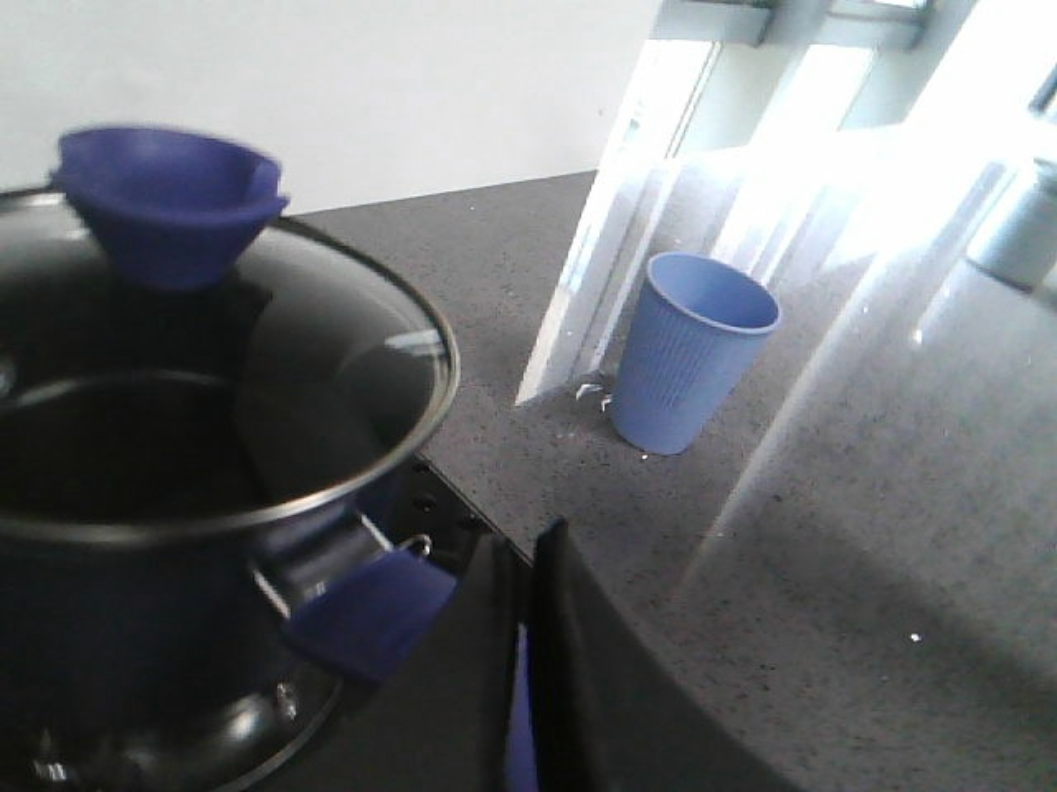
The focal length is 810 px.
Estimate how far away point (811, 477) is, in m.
0.546
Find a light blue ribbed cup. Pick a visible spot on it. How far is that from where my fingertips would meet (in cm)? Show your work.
Where the fingertips would meet: pixel (527, 594), depth ≈ 11.6 cm
Light blue ribbed cup: pixel (702, 322), depth ≈ 43.2 cm
Ahead = object depth − fingertip depth = 43.2 − 11.6 = 31.6 cm
Right of the fingertips ≈ 9.2 cm
Down from the fingertips ≈ -5.5 cm
Straight-line distance = √(ahead² + right² + down²) = √(31.6² + 9.2² + (-5.5)²) = 33.4 cm
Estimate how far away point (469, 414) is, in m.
0.493
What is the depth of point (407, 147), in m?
0.651
